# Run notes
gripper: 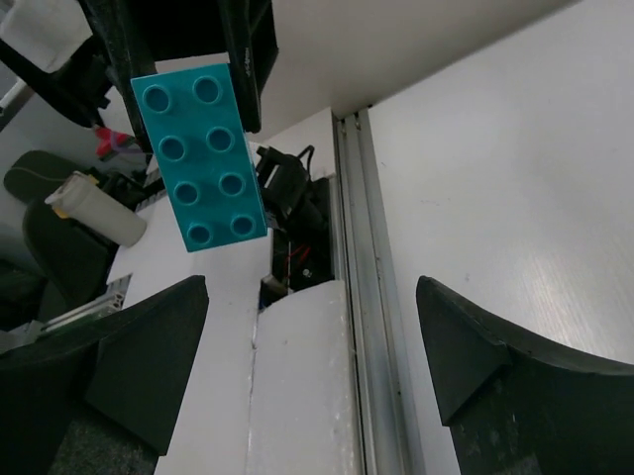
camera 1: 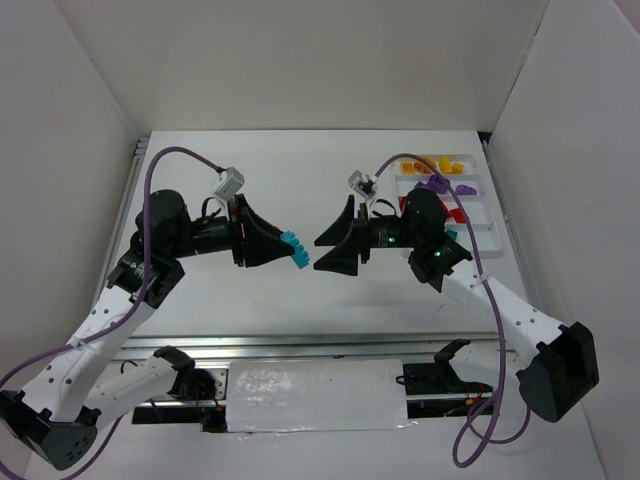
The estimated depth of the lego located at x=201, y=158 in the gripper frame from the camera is thirteen centimetres.
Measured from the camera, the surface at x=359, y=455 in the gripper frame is thirty-nine centimetres away.
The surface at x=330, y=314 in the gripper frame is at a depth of forty-nine centimetres.
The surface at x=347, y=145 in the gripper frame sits sixty-nine centimetres from the camera.
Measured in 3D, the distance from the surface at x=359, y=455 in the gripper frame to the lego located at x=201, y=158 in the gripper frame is thirty-seven centimetres.
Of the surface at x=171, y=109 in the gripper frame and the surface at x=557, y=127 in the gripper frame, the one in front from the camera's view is the surface at x=171, y=109 in the gripper frame.
